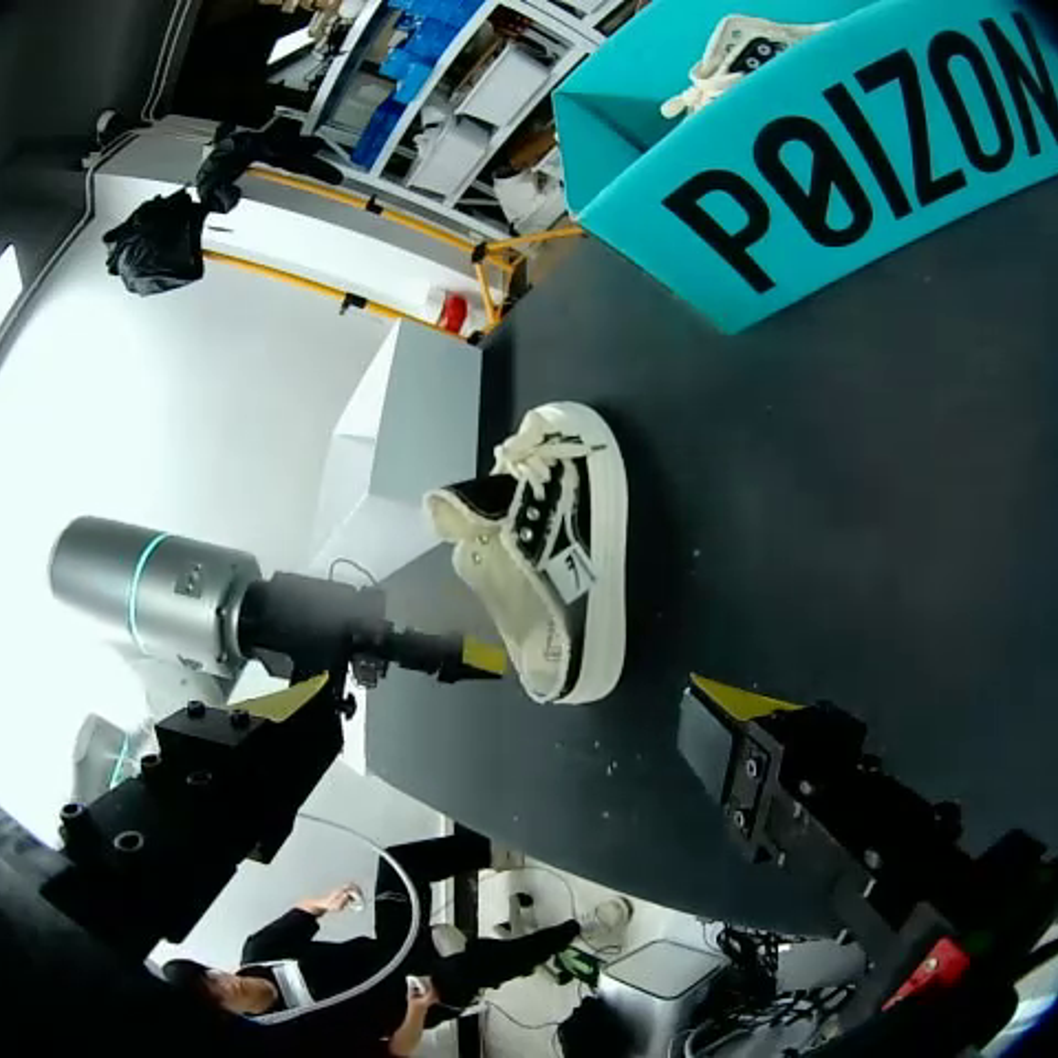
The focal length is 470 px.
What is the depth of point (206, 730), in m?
0.066
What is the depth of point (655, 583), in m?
0.324
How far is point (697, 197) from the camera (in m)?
0.195
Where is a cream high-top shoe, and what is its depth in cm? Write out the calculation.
Position in the image: (556, 552)
Edge pixels: (478, 598), (626, 524)
Apparent span = √((626 - 478)² + (598 - 524)²) = 165 px
Physical span ≈ 12.6 cm
Distance = focal length × physical span / apparent span = 470 × 12.6 / 165 = 35.9 cm
